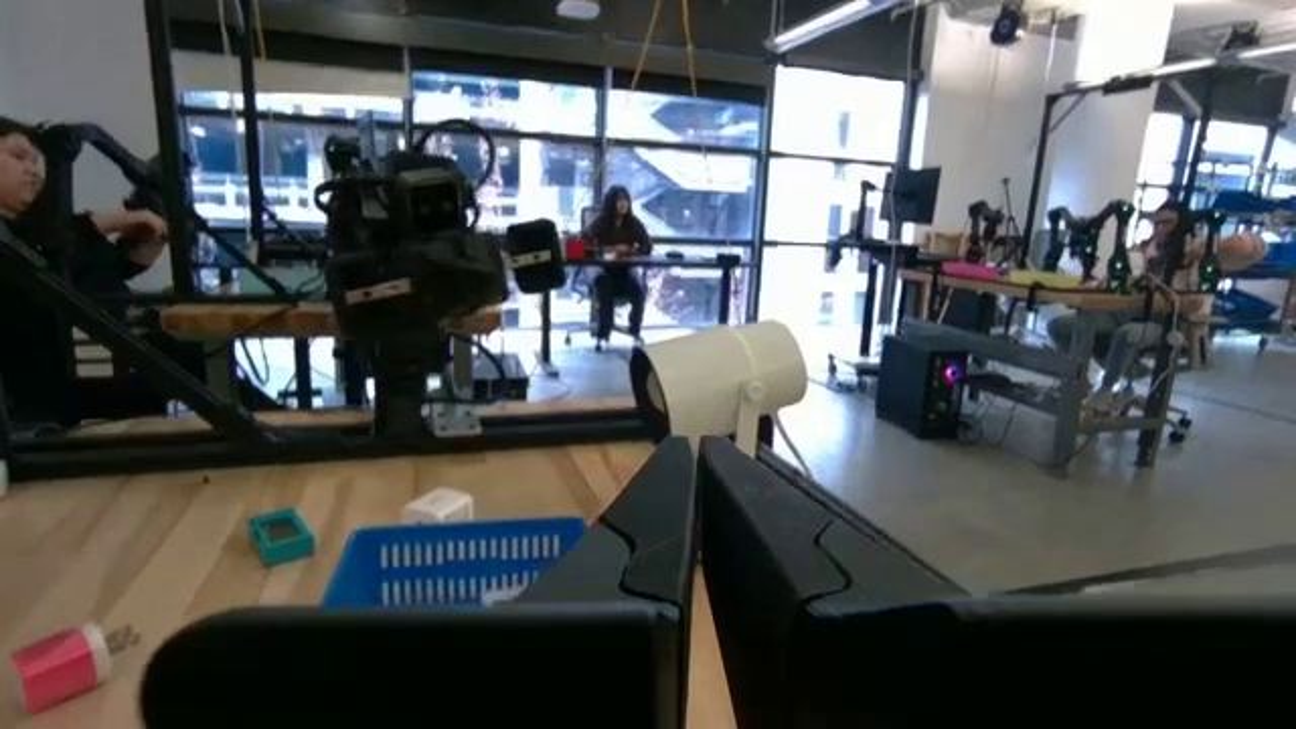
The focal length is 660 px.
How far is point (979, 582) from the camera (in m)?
2.053
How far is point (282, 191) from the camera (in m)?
3.490
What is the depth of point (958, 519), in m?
2.474
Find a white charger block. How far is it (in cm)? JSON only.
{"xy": [442, 505], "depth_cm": 53.9}
